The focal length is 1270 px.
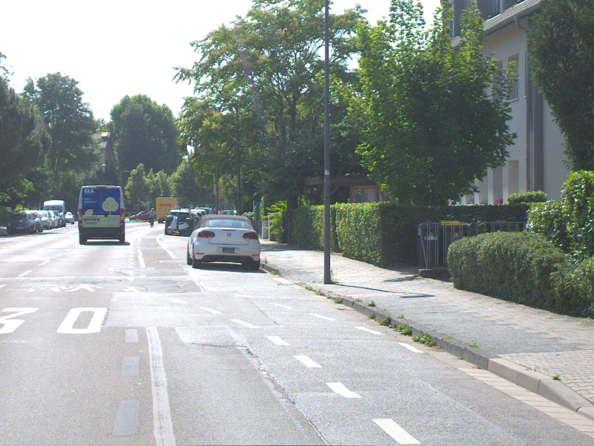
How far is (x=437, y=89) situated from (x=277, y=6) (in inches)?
892

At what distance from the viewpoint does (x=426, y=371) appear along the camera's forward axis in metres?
12.9

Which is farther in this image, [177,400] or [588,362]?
[588,362]

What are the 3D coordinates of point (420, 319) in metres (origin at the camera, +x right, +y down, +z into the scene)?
(1.75, 1.36, 18.12)

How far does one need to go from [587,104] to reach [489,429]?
1381 cm

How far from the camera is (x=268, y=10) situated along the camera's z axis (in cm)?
5229

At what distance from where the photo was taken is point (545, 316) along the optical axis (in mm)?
17688

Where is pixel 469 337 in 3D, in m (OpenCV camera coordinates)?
(2.11, 1.39, 15.63)

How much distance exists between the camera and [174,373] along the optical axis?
1240 centimetres

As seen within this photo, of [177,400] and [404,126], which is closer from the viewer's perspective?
[177,400]

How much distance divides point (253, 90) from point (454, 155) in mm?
27719

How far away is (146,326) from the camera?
56.7 ft

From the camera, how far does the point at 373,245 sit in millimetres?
32857

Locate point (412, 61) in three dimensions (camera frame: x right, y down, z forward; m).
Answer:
(2.82, -3.91, 31.01)

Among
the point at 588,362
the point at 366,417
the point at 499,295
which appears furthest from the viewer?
the point at 499,295

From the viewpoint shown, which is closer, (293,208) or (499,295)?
(499,295)

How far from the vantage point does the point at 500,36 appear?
3730 cm

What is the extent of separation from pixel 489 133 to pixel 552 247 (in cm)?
1224

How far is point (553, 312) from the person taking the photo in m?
18.1

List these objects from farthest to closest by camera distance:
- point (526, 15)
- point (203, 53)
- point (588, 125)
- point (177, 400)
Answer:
point (203, 53) > point (526, 15) > point (588, 125) > point (177, 400)

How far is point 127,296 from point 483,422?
1397 centimetres

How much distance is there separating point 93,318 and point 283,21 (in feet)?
111

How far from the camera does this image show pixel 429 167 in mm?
30120
